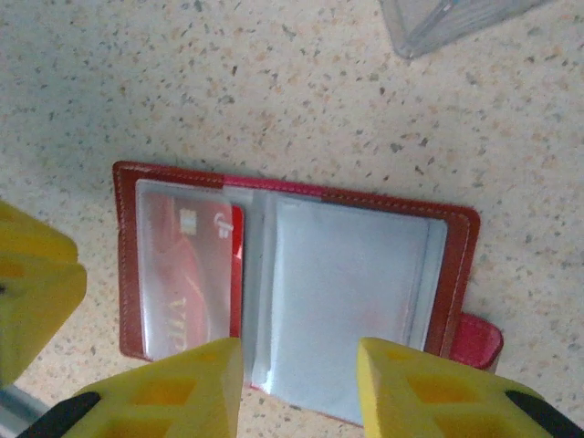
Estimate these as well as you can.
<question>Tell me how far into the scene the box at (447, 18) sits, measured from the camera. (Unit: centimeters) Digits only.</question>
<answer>11.8</answer>
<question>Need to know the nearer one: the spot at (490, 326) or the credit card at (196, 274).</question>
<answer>spot at (490, 326)</answer>
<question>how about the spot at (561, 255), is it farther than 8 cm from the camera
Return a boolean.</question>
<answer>True</answer>
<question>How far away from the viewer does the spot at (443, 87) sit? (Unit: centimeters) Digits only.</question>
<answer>12.3</answer>
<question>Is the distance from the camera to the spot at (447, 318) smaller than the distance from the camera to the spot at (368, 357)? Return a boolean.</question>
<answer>False</answer>
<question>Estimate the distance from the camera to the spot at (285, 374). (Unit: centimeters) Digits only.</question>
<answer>15.9</answer>
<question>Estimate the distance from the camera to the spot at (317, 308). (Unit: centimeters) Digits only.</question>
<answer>14.7</answer>
